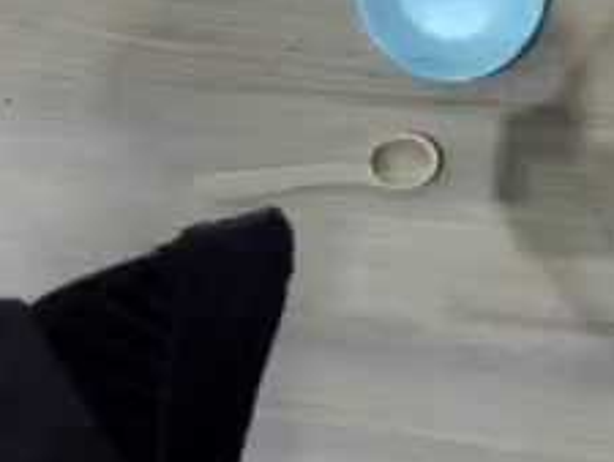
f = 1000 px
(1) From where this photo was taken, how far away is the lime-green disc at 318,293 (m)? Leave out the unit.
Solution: Not in the image
